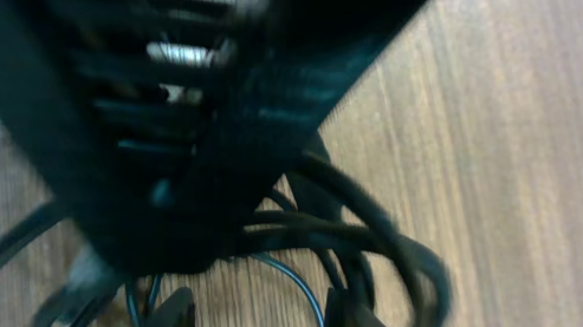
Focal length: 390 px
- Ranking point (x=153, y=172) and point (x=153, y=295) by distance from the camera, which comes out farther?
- Point (x=153, y=295).
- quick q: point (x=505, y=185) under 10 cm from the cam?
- No.
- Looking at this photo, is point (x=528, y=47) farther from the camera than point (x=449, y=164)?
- Yes.
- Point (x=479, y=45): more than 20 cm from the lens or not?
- Yes.
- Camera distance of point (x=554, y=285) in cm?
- Roughly 25.7 cm.
